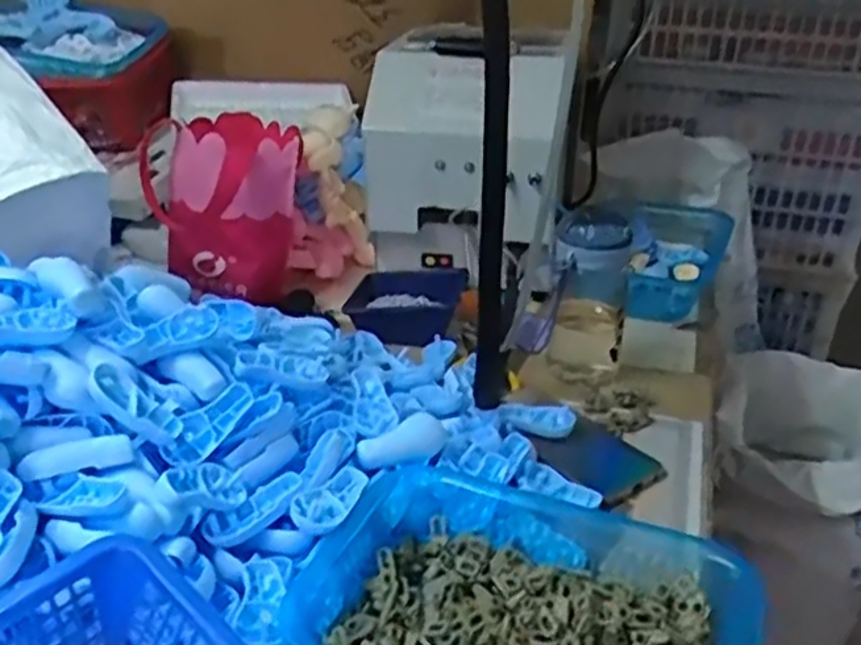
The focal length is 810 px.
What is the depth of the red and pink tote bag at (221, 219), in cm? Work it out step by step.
Edge pixels: (236, 111), (236, 297)
Actual size ≈ 21.5 cm
Size in pixels = 297 - 111 = 186 px
Depth = focal length * actual size / size in pixels = 810 * 21.5 / 186 = 93.6 cm
